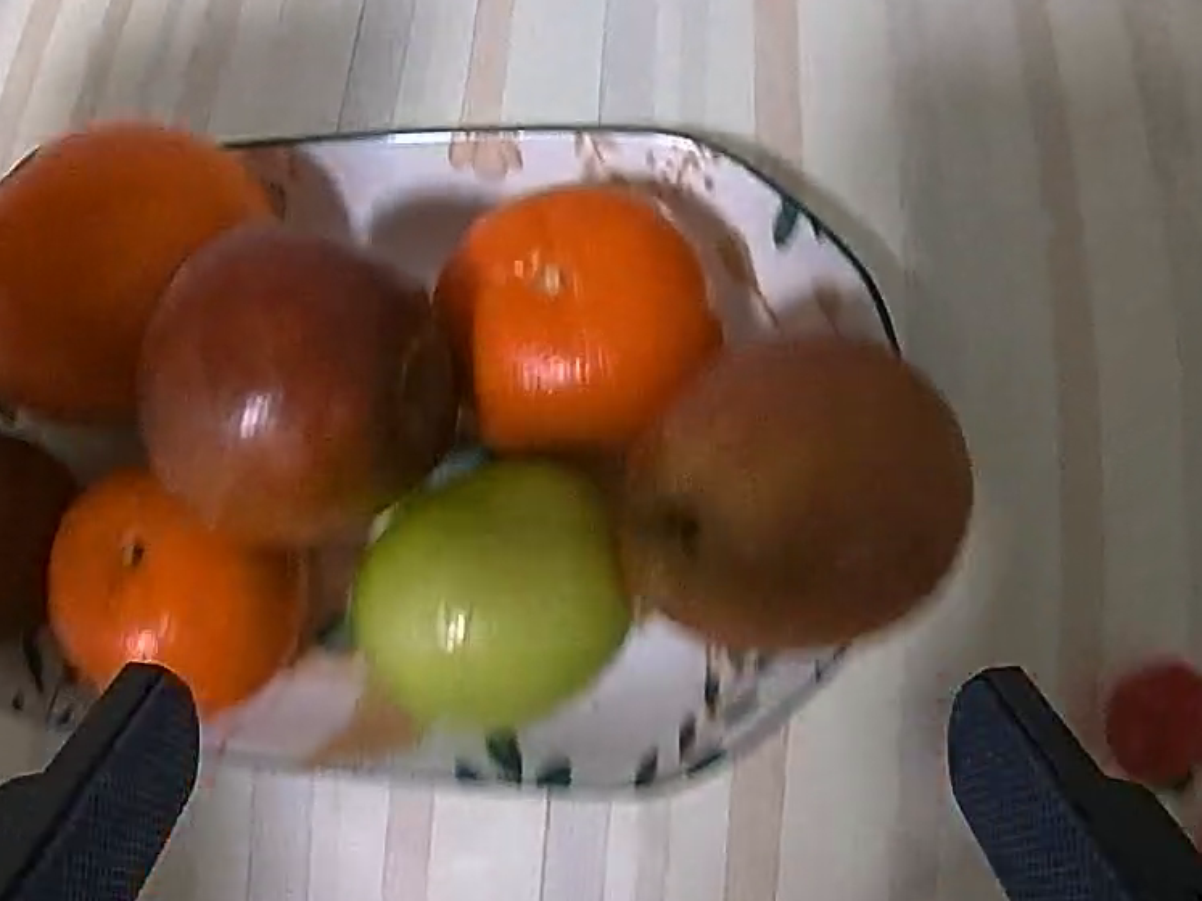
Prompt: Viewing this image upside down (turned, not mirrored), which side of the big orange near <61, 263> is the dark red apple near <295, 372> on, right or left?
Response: left

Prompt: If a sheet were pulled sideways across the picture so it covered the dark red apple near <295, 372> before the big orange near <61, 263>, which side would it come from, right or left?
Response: right

